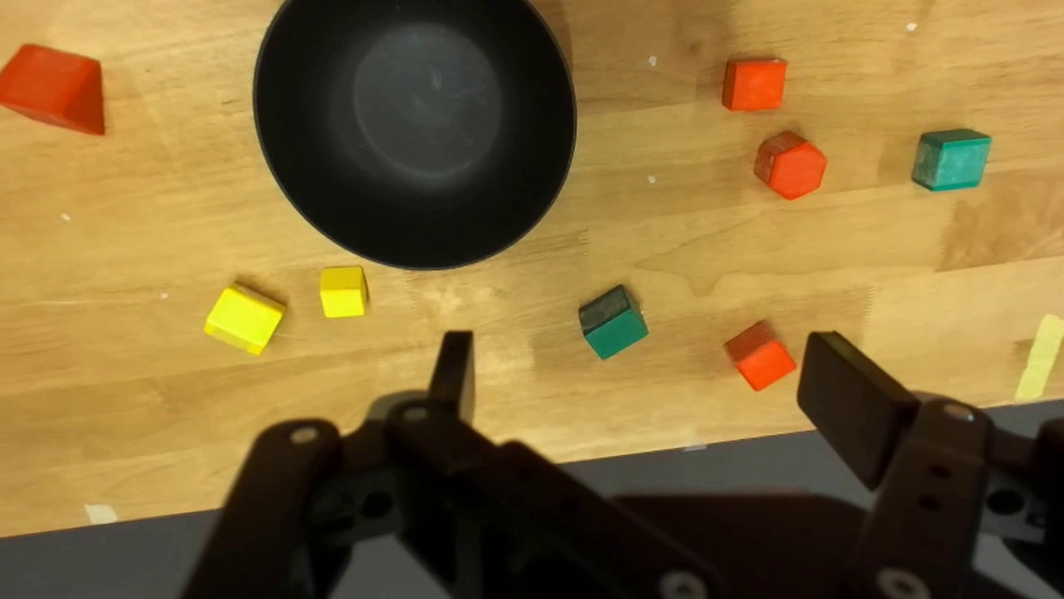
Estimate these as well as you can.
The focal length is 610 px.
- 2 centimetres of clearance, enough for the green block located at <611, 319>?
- nope
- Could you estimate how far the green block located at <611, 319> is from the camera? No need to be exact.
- 43 centimetres
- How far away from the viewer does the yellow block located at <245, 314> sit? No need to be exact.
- 42 centimetres
